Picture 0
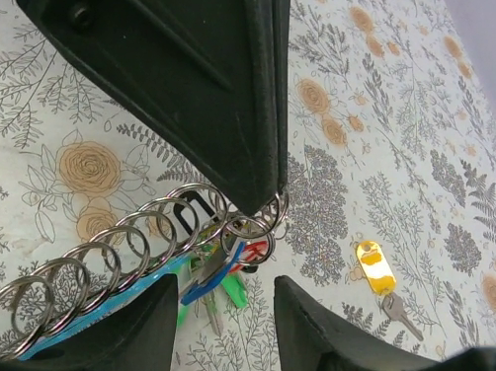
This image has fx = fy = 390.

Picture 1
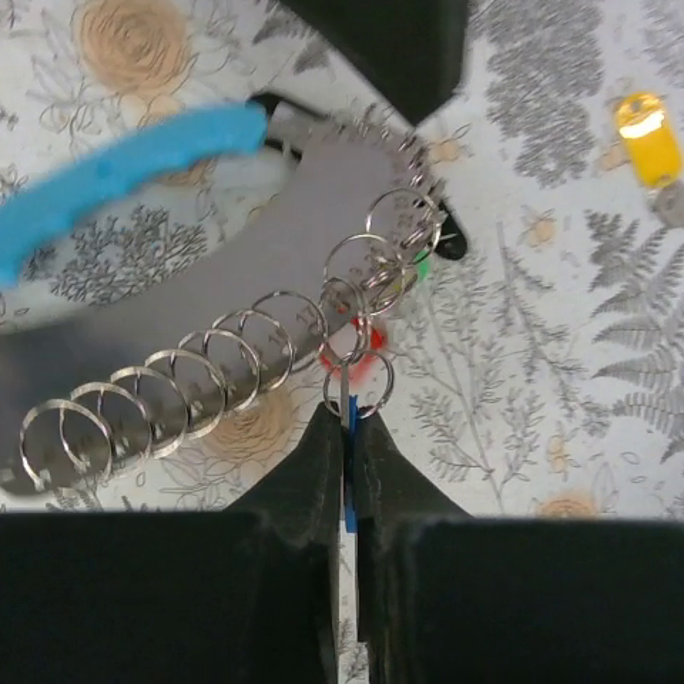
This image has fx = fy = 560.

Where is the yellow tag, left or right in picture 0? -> Right
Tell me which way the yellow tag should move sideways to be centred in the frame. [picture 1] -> Left
